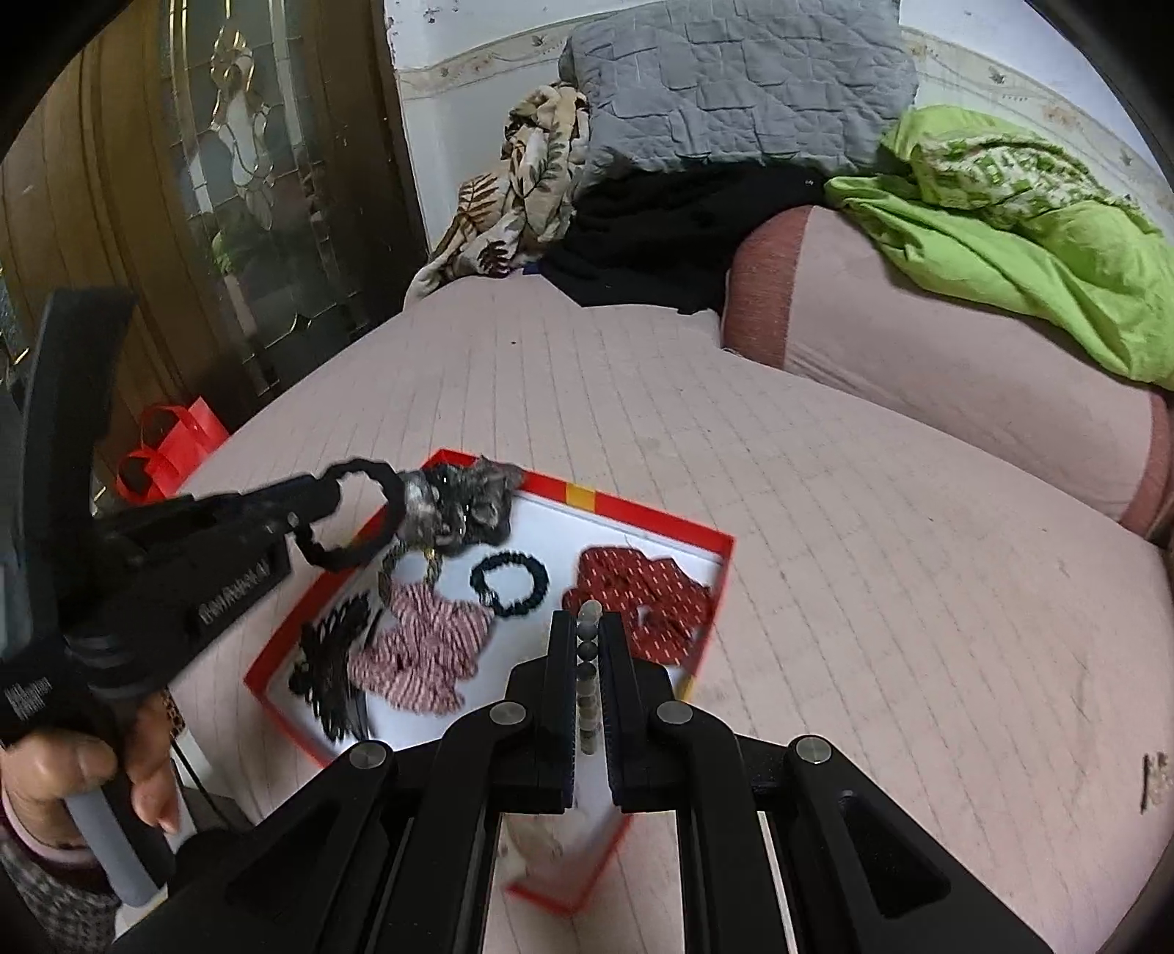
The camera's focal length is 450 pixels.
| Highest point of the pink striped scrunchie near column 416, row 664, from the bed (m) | 0.04 |
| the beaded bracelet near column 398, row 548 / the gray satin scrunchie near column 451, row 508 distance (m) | 0.06 |
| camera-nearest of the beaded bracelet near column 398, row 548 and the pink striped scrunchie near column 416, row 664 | pink striped scrunchie |
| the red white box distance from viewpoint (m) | 0.36 |
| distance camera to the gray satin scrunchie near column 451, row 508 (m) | 0.32 |
